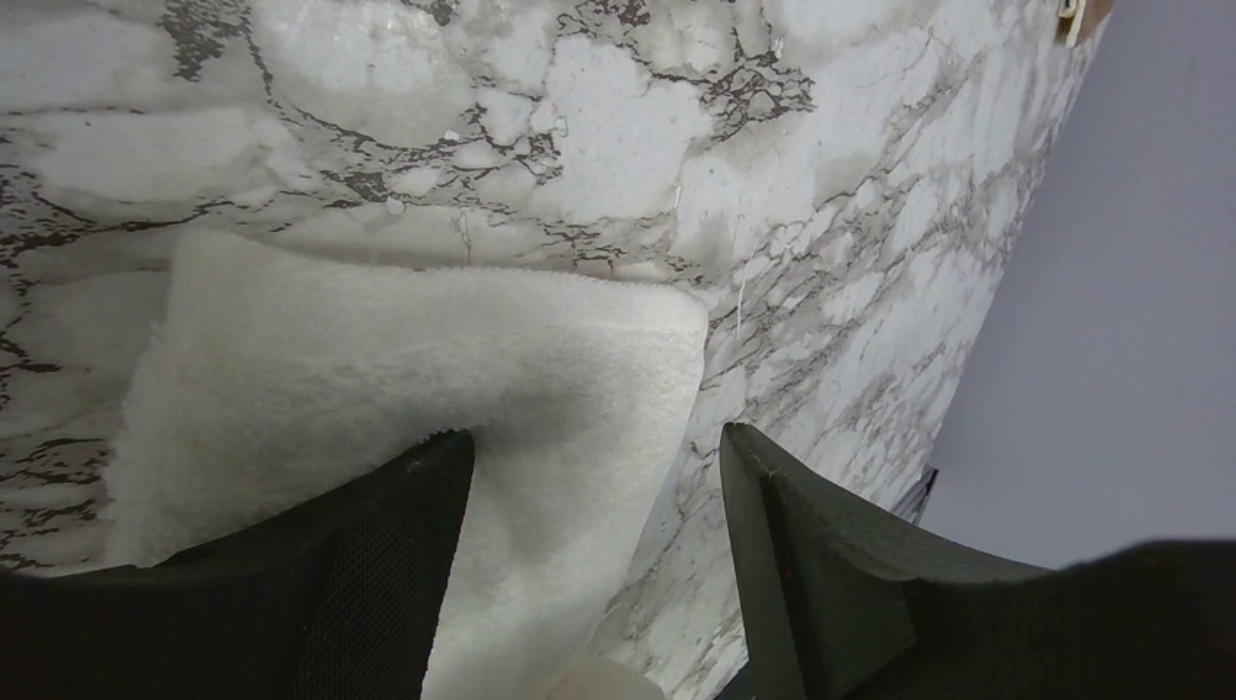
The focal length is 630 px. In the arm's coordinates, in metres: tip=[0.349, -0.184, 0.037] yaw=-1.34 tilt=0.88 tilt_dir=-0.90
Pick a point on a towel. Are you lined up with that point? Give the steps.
Towel: pixel (319, 360)
Going straight down, the gripper lands at: (559, 416)
Error right in the picture ≈ -0.051 m
Error up in the picture ≈ 0.039 m
Picture right, in the arm's axes = (cos(yaw), sin(yaw)) = (cos(-1.34), sin(-1.34)) = (0.229, -0.973)
Picture up, in the arm's axes = (-sin(yaw), cos(yaw)) = (0.973, 0.229)
Move = error right × picture right + error up × picture up = -0.051 × (0.229, -0.973) + 0.039 × (0.973, 0.229) = (0.026, 0.059) m
Target = tip + move = (0.349, -0.184) + (0.026, 0.059) = (0.375, -0.125) m
Distance to move = √(0.026² + 0.059²) = 0.064 m
Lined up (within 0.02 m)? 0.064 ≥ 0.02, so no
